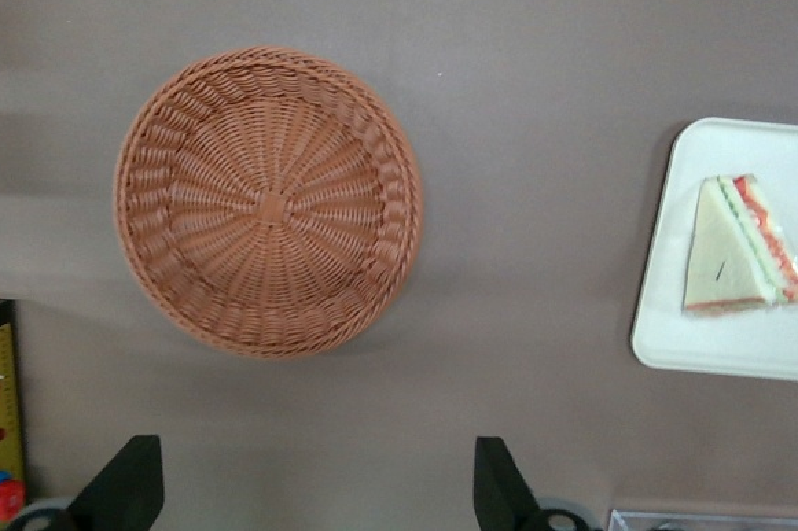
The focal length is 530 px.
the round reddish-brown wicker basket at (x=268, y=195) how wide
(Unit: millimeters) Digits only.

288

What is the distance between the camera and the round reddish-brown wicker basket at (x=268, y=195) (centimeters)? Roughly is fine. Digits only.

54

